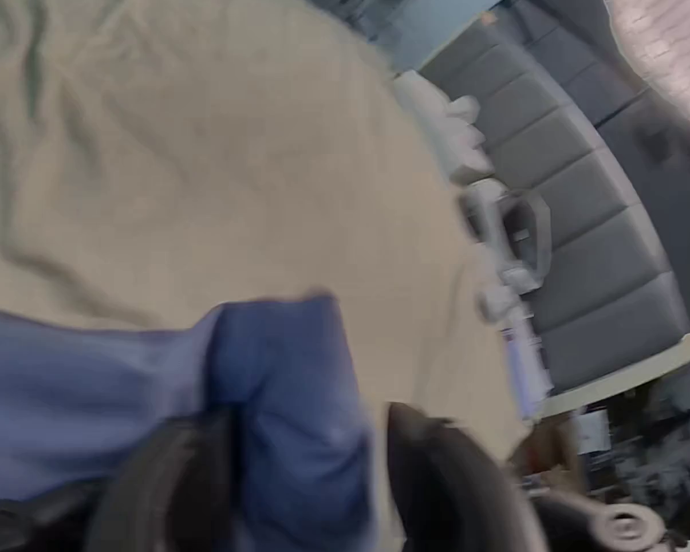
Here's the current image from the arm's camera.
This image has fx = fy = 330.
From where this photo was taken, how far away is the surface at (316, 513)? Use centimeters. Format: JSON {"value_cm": 7.7}
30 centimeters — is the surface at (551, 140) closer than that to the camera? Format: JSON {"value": false}
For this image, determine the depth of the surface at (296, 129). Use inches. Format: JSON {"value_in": 13.1}
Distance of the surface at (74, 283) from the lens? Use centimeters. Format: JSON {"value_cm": 12.2}
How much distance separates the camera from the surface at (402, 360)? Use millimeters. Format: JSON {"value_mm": 302}
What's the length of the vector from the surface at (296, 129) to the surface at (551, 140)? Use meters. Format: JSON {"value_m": 0.682}
